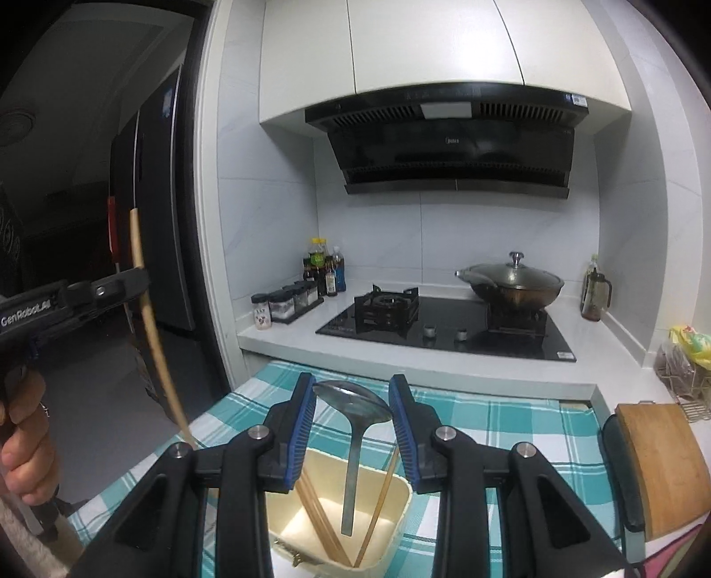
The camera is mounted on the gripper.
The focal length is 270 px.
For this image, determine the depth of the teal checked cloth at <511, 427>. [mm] Approx. 440 millimeters
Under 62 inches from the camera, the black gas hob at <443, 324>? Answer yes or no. Yes
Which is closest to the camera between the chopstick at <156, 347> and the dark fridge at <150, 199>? The chopstick
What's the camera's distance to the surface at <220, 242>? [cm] Approx. 73.4 centimeters
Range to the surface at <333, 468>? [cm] Approx. 29.7 centimeters
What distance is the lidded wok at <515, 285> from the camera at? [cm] Approx. 61.5 centimeters
